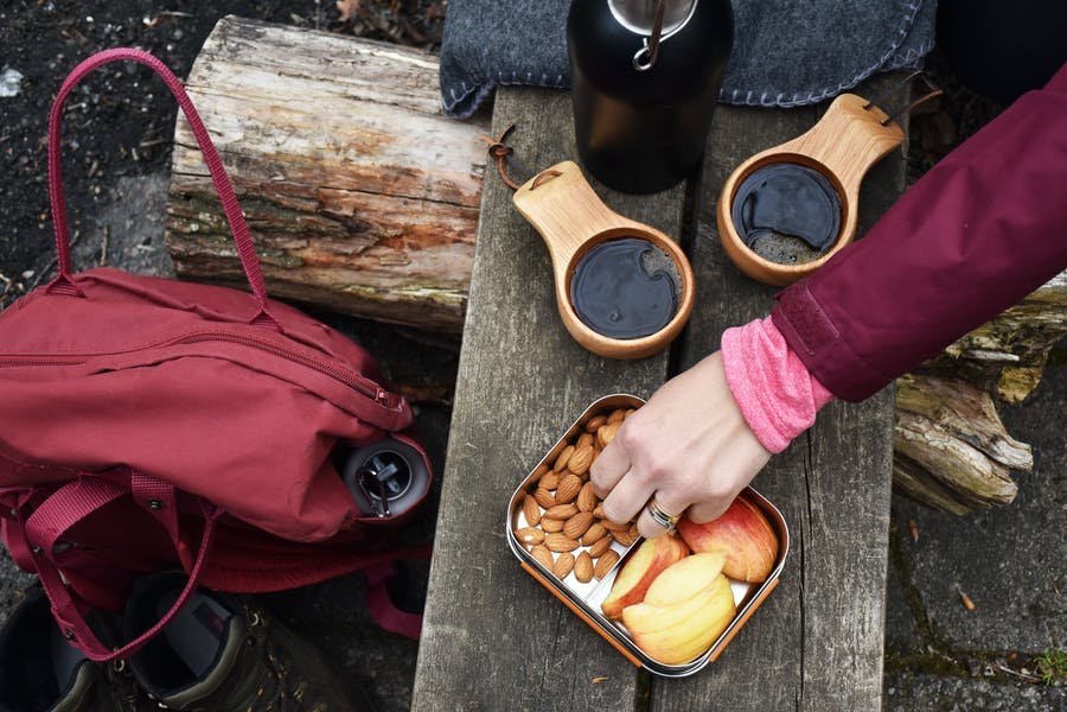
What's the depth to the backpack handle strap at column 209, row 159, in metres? 1.003
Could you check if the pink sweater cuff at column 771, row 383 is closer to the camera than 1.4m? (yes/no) Yes
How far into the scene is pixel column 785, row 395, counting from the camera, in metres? 0.877
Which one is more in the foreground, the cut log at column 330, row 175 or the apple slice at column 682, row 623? apple slice
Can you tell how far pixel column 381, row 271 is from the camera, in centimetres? 120.1
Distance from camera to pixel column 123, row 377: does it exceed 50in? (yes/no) No
